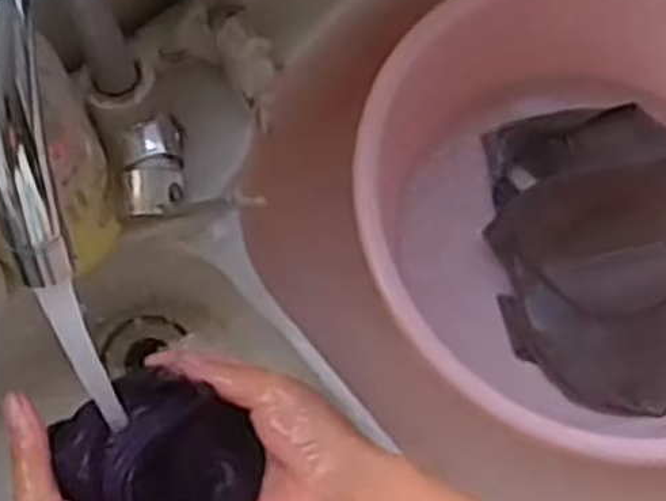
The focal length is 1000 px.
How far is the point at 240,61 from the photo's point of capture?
635mm

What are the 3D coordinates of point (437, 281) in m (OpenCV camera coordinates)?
(0.080, 0.024, 0.764)

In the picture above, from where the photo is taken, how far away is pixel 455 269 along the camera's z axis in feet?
2.541

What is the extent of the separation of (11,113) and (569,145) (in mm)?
564

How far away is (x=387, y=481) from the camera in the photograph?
0.463 meters

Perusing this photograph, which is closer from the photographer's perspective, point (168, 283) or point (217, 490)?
point (217, 490)

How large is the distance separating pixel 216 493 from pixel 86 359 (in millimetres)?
126

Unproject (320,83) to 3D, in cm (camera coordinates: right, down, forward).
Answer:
(-0.9, -12.1, 72.6)

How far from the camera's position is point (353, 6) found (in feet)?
2.374

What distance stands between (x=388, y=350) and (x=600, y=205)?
21.5 centimetres

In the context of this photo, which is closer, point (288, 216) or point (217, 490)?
point (217, 490)

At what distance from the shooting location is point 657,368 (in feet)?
2.455

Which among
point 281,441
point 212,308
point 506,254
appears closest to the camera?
point 281,441

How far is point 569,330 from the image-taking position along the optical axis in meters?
0.758

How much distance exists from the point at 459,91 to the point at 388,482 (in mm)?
371

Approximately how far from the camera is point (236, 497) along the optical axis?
51.1cm

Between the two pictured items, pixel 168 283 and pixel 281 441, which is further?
pixel 168 283

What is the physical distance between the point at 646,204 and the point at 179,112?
380 mm

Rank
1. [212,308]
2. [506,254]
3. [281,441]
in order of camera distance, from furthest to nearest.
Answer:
[506,254]
[212,308]
[281,441]

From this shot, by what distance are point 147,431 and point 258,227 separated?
28.0 cm

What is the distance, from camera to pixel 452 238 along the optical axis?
77.9cm

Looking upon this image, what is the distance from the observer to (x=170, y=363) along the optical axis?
0.548 meters

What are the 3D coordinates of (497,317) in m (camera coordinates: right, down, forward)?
(0.128, 0.052, 0.782)
